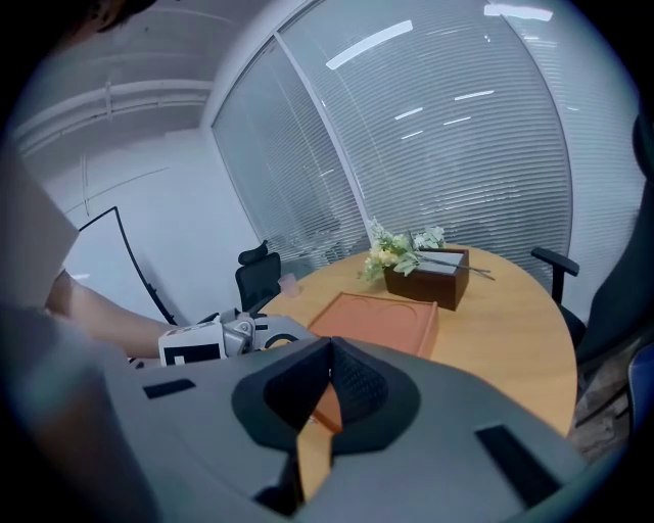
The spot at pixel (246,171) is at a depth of 43.0 in.
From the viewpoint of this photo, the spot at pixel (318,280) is 29.2 in away.
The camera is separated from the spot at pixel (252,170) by 41.6 in.
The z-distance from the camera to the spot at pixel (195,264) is 43.1 in.
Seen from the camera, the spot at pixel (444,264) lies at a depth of 11.8 in.
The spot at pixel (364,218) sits 31.1 in from the camera.
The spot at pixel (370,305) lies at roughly 12.8 in from the camera.
